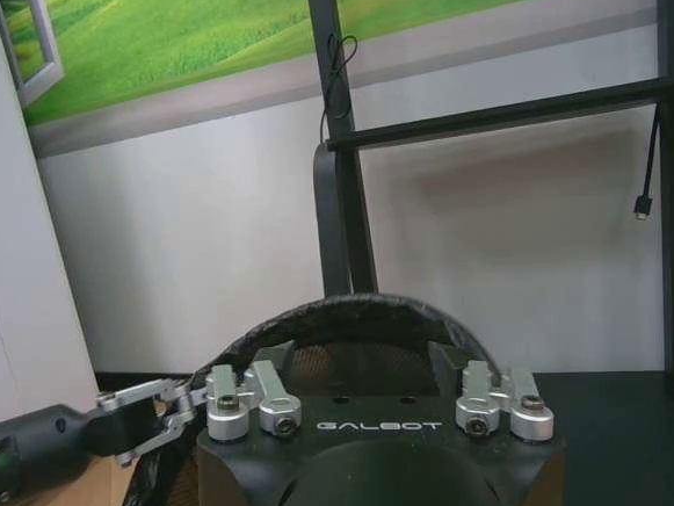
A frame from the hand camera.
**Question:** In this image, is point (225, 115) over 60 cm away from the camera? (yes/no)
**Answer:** yes

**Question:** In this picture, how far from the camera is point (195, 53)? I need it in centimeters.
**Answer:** 100.9 cm

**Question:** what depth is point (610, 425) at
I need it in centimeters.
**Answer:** 70.4 cm

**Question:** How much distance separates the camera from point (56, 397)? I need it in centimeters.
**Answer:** 90.9 cm

